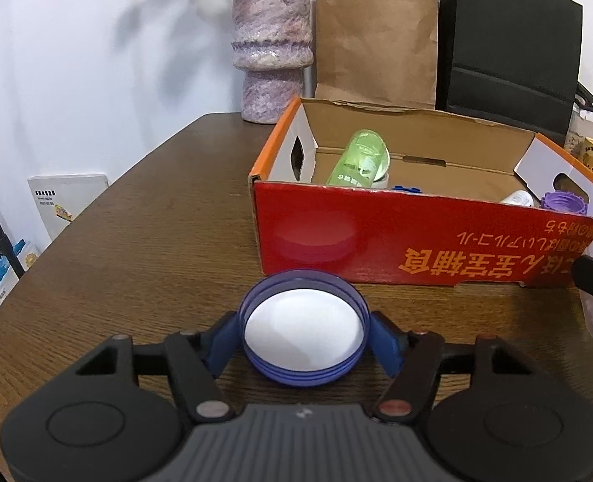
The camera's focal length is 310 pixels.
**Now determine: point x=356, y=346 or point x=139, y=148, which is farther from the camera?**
Point x=139, y=148

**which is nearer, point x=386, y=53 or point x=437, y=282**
Point x=437, y=282

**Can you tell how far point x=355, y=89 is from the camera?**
46.8cm

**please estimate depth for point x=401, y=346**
10.5cm

